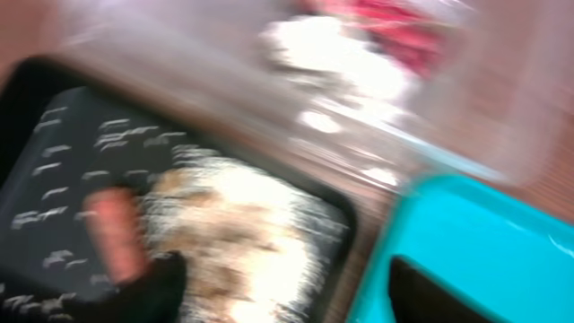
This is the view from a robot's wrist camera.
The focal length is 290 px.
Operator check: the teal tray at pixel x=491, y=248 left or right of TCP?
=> right
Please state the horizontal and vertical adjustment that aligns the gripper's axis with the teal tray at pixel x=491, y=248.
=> 181 millimeters right / 109 millimeters down
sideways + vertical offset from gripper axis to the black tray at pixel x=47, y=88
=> 190 millimeters left / 25 millimeters up
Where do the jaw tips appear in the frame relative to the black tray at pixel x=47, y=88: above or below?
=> below
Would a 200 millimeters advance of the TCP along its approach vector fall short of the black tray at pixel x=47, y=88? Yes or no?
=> no
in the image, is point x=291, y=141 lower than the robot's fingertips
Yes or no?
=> no
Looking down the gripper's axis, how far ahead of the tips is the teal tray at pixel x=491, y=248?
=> 127 millimeters
